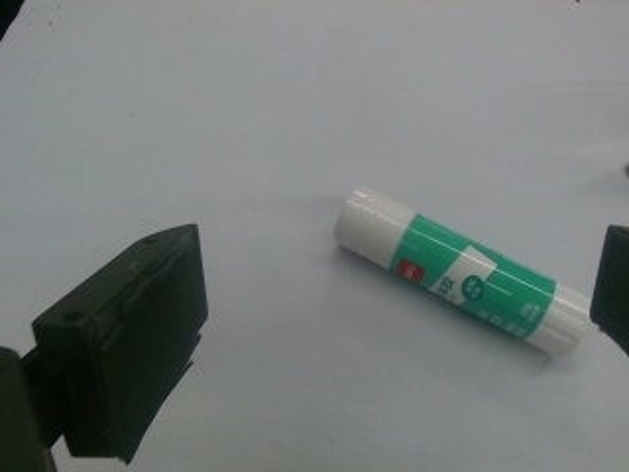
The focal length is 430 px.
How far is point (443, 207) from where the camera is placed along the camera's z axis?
197 millimetres

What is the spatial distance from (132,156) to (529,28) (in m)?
0.283

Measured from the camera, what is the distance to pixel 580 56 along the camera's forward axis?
28.0 centimetres

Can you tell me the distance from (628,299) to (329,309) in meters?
0.105

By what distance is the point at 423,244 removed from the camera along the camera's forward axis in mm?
155

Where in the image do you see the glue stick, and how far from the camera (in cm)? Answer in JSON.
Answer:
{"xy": [464, 270], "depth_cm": 15.0}

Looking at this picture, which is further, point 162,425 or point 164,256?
point 162,425

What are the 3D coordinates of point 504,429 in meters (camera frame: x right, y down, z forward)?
(0.065, 0.066, 0.140)

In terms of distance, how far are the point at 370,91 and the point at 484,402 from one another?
0.583 ft

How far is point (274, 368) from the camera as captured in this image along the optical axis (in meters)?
0.153

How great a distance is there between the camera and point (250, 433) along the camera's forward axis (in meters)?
0.141

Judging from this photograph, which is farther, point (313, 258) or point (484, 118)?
point (484, 118)

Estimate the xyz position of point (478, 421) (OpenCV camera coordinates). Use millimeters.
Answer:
(57, 64, 142)

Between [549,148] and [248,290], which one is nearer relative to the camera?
[248,290]

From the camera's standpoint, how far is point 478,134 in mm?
228

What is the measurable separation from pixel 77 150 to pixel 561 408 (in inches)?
9.30

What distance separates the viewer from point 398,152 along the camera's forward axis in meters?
0.218

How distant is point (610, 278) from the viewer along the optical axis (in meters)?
0.084
